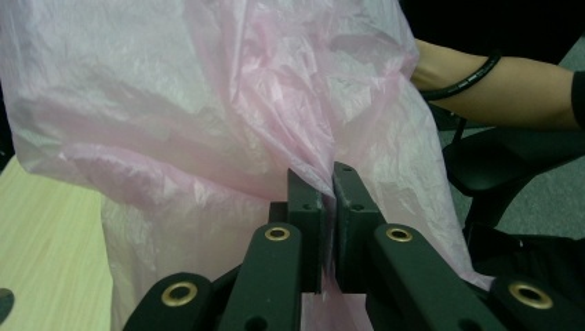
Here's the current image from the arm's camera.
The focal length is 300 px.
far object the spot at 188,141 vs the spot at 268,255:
the spot at 188,141
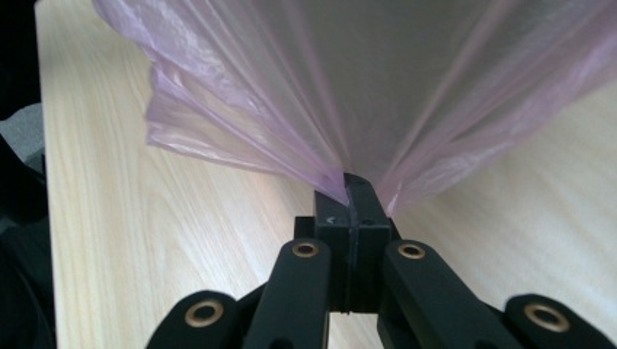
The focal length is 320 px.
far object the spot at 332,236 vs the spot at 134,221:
the spot at 134,221
